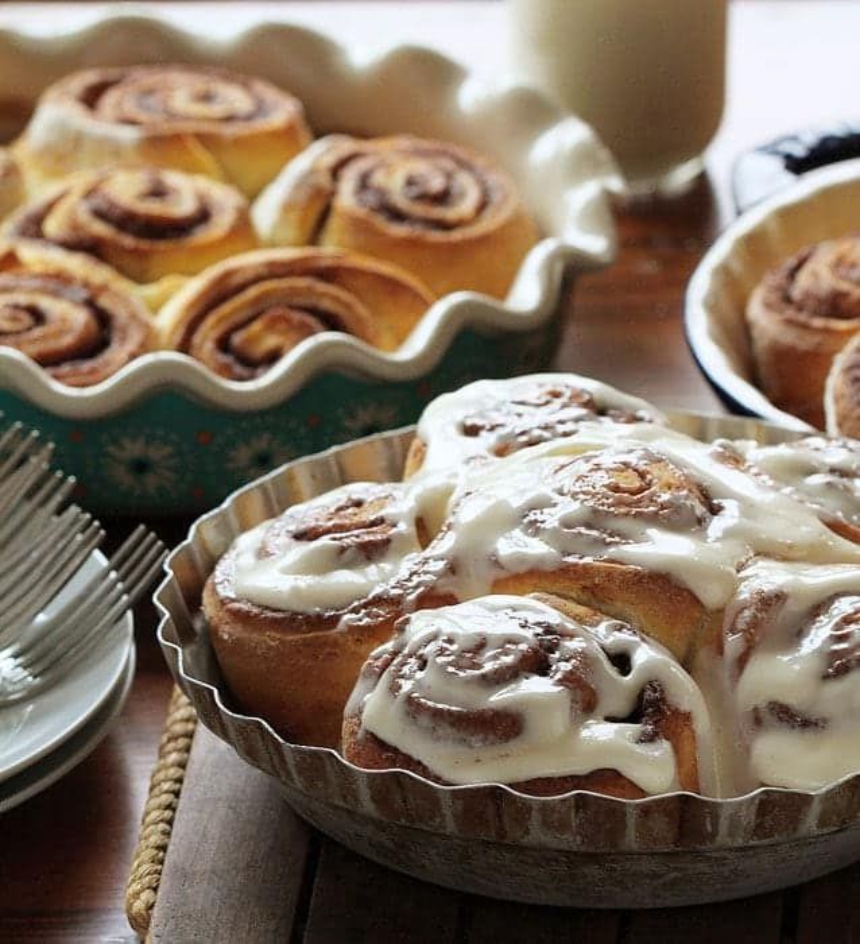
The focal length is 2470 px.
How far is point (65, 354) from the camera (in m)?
0.93
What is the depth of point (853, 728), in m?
0.65
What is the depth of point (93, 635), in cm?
77.7
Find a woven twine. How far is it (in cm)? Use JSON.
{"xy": [161, 811], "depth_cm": 74.5}
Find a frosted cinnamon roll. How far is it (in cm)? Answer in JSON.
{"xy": [529, 704], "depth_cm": 64.0}
